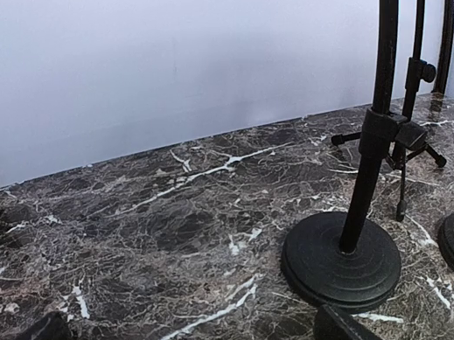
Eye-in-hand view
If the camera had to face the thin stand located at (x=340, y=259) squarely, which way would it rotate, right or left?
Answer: Right
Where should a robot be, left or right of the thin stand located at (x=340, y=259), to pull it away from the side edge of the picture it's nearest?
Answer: Left
